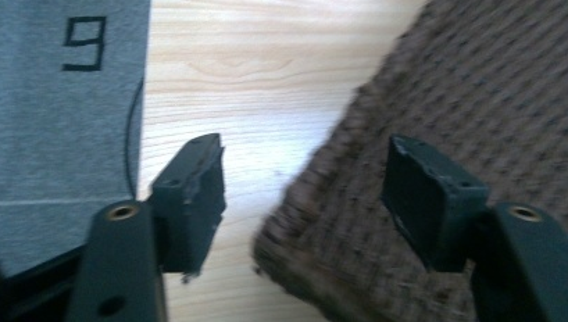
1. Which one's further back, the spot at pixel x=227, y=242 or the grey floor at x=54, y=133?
the grey floor at x=54, y=133
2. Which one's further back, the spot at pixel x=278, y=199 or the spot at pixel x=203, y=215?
the spot at pixel x=278, y=199
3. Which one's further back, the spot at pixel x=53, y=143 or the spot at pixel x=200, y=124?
the spot at pixel x=53, y=143
